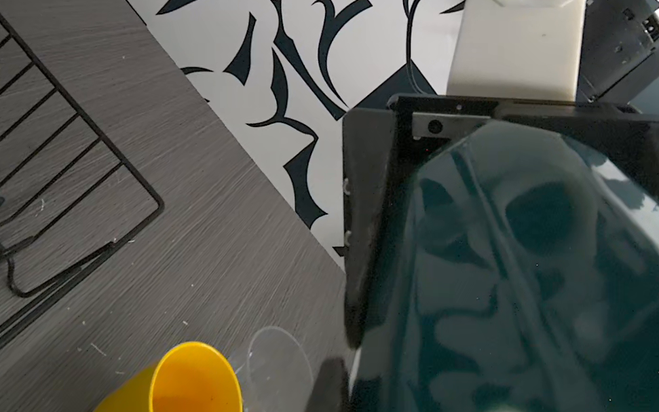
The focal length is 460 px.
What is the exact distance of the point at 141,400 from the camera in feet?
1.146

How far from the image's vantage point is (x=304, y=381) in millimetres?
503

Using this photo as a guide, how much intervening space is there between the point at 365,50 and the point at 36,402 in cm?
59.2

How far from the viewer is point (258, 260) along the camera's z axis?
2.205 feet

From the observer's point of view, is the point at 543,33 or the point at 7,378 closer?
the point at 543,33

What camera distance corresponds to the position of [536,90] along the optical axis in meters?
0.163

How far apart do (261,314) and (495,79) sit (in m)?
0.508

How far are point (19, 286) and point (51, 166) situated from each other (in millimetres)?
129

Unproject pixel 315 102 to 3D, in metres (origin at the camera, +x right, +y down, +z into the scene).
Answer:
(-0.021, -0.176, 0.795)

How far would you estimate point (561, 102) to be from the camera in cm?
16.0

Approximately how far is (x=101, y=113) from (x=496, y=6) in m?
0.552

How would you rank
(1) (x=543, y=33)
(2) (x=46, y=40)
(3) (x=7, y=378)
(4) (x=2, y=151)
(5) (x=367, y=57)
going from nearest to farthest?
1. (1) (x=543, y=33)
2. (3) (x=7, y=378)
3. (4) (x=2, y=151)
4. (2) (x=46, y=40)
5. (5) (x=367, y=57)

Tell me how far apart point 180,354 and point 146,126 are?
13.84 inches

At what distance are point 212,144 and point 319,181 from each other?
22.6cm

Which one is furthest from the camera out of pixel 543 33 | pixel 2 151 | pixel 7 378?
pixel 2 151

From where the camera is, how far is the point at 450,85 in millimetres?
181

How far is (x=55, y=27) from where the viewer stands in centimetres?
58.8

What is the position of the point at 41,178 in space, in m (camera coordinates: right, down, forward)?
(-0.285, -0.030, 0.474)

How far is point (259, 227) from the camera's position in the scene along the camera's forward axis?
0.713 m

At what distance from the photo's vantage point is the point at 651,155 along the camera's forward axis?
136 mm

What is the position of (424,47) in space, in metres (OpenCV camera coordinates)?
(0.159, -0.246, 0.712)

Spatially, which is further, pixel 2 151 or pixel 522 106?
pixel 2 151

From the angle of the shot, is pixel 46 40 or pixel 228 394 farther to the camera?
pixel 46 40
